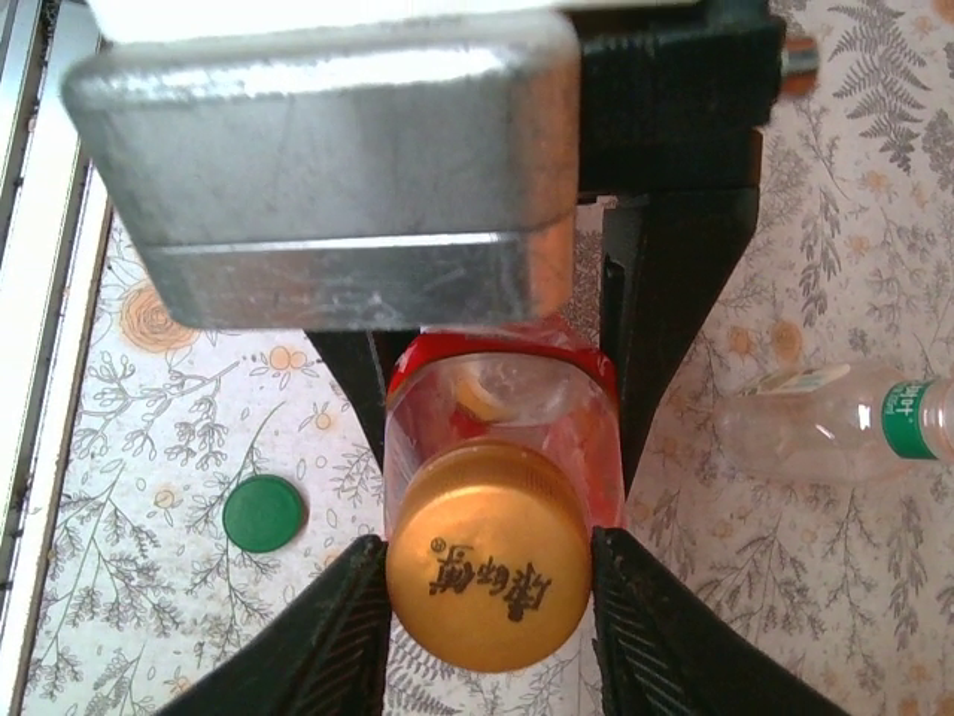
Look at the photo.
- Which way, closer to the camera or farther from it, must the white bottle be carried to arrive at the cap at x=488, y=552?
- closer
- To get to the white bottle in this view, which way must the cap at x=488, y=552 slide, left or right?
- right
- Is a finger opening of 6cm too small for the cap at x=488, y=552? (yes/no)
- no
